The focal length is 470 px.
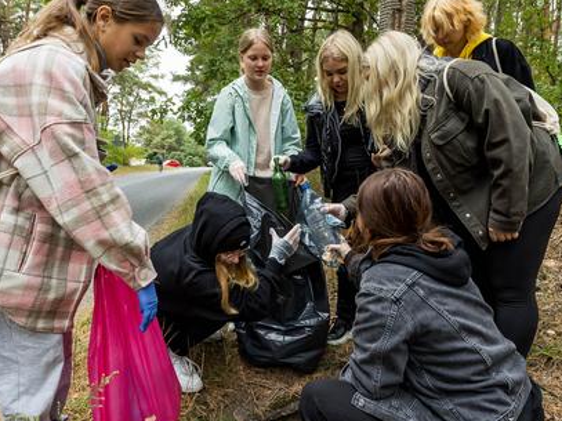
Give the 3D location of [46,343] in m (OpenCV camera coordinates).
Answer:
(-0.74, 0.42, 1.39)

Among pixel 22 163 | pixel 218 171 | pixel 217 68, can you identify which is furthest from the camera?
pixel 217 68

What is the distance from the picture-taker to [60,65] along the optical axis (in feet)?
4.18

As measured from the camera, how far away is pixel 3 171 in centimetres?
128

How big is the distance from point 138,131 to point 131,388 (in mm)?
48281

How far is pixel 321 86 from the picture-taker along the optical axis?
8.55ft

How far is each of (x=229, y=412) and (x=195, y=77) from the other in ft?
18.1

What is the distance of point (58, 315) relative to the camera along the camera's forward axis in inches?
54.4

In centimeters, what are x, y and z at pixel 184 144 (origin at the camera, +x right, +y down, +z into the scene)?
(-1057, -716, 5032)

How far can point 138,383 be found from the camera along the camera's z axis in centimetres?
164

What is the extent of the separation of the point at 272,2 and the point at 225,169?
11.0ft

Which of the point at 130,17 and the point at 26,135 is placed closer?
the point at 26,135

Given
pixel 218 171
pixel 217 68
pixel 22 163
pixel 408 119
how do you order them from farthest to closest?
pixel 217 68 > pixel 218 171 > pixel 408 119 > pixel 22 163

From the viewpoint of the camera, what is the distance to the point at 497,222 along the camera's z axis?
1.93 m

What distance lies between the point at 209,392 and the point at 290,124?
1.72 m

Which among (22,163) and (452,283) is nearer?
(22,163)

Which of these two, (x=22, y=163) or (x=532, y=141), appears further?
(x=532, y=141)

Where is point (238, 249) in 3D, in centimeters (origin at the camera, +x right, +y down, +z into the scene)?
(-19, 17, 206)

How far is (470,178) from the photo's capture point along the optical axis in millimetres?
2032

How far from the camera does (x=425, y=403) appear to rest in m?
1.50

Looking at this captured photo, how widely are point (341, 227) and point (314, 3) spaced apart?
16.4ft

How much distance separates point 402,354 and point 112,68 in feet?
4.34

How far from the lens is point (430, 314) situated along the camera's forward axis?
1452 millimetres
